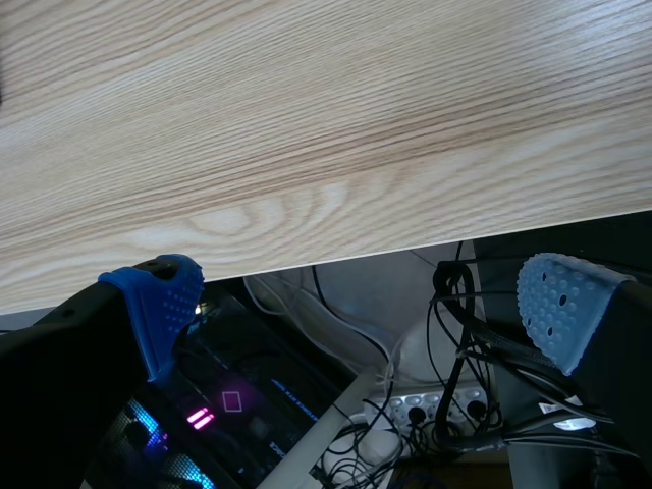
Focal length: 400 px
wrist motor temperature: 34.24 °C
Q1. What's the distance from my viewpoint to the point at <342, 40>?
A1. ~171 mm

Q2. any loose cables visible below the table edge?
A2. yes, a tangle of them

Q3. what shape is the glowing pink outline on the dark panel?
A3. a square

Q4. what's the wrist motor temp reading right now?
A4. 34.24 °C

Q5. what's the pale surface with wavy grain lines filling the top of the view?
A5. It's a light wood-grain tabletop.

